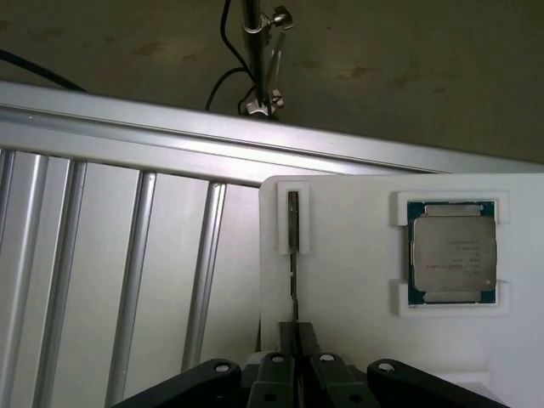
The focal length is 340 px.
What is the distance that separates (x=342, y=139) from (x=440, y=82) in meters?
1.08

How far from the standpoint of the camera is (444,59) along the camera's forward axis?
3.536 ft

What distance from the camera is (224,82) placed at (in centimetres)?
104.8

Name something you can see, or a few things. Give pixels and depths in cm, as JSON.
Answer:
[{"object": "processor chip", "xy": [451, 252], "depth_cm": 16.7}, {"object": "white holder tray", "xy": [357, 340], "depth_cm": 18.0}, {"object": "ram", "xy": [293, 229], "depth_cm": 15.7}]

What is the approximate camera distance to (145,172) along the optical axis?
0.19 m

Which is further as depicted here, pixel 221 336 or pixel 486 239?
pixel 221 336

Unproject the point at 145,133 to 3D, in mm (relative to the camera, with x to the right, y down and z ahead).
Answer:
(-71, -42, 189)

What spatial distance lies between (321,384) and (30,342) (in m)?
0.18

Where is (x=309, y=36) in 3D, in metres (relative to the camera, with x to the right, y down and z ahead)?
(0.123, -0.551, 1.065)

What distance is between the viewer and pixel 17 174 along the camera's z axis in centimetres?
18.7

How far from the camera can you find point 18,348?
0.18 m

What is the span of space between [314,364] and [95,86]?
3.856 ft

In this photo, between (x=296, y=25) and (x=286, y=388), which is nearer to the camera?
(x=286, y=388)

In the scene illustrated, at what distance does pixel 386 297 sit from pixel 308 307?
0.04 m

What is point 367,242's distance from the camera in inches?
7.10

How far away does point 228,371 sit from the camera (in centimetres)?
9.7

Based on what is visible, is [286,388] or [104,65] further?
[104,65]

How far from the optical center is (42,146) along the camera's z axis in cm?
18.7
